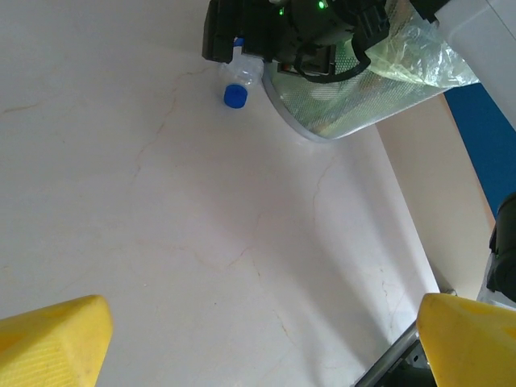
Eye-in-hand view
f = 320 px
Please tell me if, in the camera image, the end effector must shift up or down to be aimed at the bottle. Up.
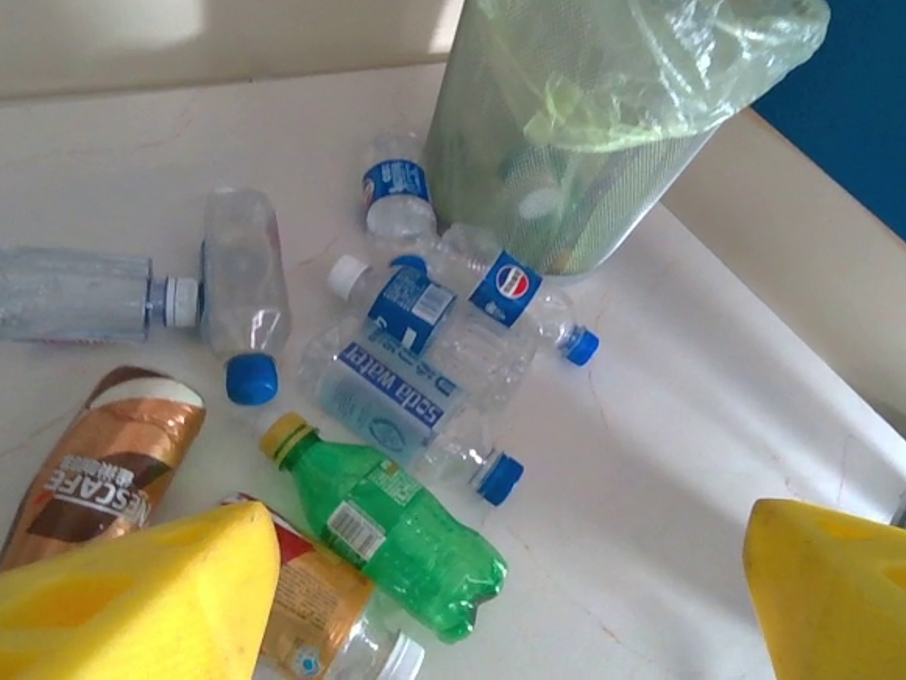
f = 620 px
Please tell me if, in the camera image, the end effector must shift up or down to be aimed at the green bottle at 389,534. Down.
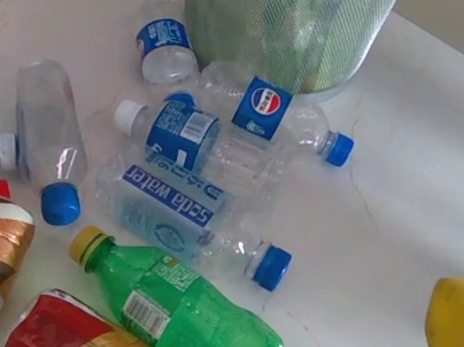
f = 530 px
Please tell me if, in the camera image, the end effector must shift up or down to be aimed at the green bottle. Down.
